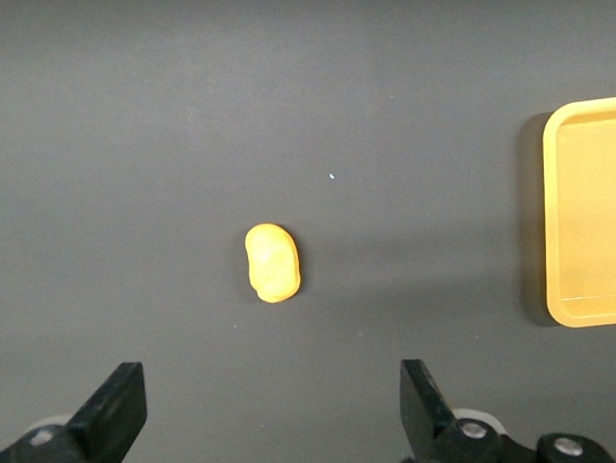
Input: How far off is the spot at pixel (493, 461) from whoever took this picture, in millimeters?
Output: ~97 millimeters.
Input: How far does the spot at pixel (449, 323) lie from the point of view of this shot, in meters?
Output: ~0.545 meters.
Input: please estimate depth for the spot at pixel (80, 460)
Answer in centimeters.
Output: ~9.2 centimeters.
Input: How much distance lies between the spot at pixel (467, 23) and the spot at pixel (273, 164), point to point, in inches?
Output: ~10.7 inches.
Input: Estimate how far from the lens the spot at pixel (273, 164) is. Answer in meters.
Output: ~0.516 meters.
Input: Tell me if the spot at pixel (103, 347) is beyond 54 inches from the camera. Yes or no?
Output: No.
